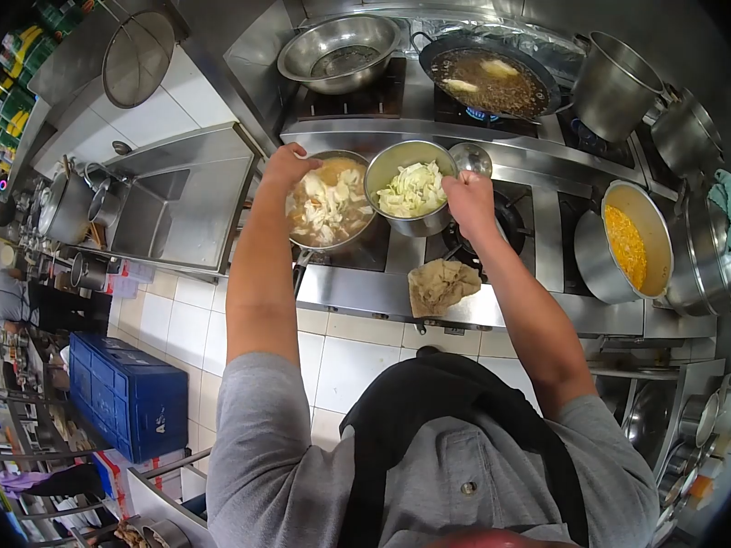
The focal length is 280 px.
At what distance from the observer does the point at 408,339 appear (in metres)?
1.407

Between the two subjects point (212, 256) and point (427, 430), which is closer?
point (427, 430)

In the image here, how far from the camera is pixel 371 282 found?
0.810 metres

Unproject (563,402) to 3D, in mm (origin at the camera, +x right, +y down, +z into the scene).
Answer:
(227, 148, 237)

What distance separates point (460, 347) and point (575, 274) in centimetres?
84.0

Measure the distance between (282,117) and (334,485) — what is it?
896 millimetres

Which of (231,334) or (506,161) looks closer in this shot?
(231,334)

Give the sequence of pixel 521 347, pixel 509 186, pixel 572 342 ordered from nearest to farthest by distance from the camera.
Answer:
1. pixel 572 342
2. pixel 521 347
3. pixel 509 186

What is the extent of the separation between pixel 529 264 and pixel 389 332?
884 mm

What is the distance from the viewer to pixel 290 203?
2.407ft

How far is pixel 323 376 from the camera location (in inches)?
55.04

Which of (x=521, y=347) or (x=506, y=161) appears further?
(x=506, y=161)

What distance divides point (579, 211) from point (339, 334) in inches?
48.36

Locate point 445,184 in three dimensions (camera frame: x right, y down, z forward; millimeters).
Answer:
(120, -134, 394)

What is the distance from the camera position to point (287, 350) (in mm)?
279

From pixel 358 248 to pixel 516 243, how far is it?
1.409 ft

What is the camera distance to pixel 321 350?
143.3 centimetres

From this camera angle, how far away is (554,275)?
63.1cm

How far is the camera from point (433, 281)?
636 millimetres

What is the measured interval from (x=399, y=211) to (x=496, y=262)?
20.2cm

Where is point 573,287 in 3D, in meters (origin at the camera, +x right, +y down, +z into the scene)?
(0.556, 0.039, 0.598)

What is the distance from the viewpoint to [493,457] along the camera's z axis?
189 millimetres

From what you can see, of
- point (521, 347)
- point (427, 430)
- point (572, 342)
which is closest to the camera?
point (427, 430)
